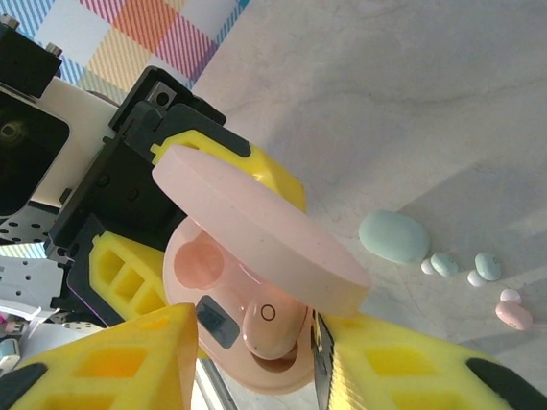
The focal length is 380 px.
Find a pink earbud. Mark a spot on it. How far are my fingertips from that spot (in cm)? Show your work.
Where the fingertips would meet: at (253, 323), depth ≈ 9.3 cm
Pink earbud: at (274, 318), depth ≈ 9.4 cm
Forward = object depth - fingertip depth = 9.4 - 9.3 = 0.1 cm
Right of the fingertips ≈ 0.5 cm
Down from the fingertips ≈ -0.1 cm
Distance = √(forward² + right² + down²) = √(0.1² + 0.5² + (-0.1)²) = 0.5 cm
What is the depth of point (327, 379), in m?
0.075
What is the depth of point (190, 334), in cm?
8.4
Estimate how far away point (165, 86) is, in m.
0.166
